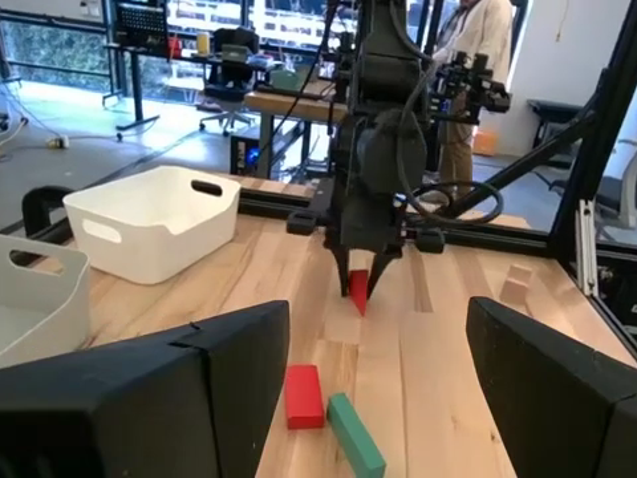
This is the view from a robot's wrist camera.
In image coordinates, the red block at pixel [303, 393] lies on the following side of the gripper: left.
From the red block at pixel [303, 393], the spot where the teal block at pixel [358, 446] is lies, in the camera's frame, 45 mm right, 21 mm down and 52 mm back.
